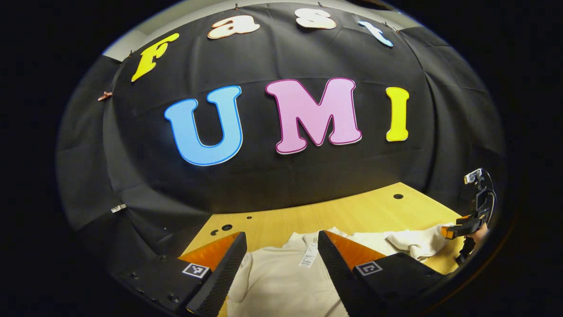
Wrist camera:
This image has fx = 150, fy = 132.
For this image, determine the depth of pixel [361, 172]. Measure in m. around 0.626 m
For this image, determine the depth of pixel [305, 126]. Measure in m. around 0.539 m
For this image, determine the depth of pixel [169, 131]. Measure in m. around 0.496 m
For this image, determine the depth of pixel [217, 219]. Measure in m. around 0.679 m
